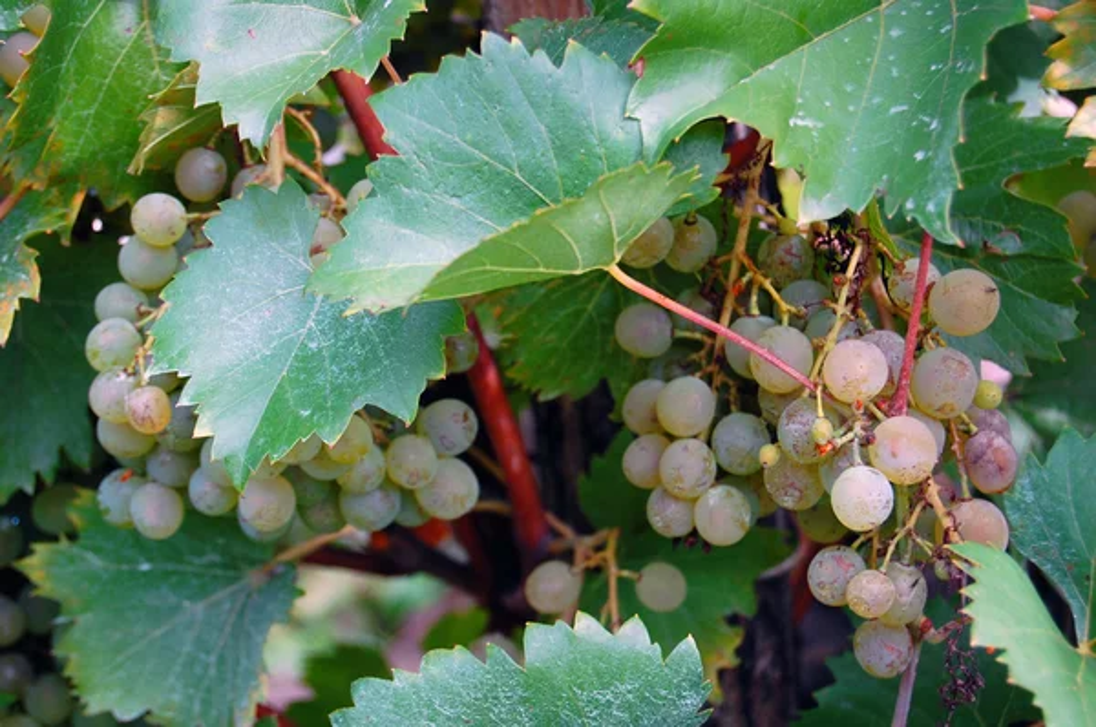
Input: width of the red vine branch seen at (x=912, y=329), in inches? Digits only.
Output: 0.1
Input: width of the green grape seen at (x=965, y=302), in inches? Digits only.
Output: 0.6
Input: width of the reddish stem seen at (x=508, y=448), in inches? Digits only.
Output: 0.3
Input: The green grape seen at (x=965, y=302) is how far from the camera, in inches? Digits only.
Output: 13.6
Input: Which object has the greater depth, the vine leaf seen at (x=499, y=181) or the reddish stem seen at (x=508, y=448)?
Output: reddish stem
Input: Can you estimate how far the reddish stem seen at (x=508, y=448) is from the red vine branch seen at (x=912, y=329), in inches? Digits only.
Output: 5.8
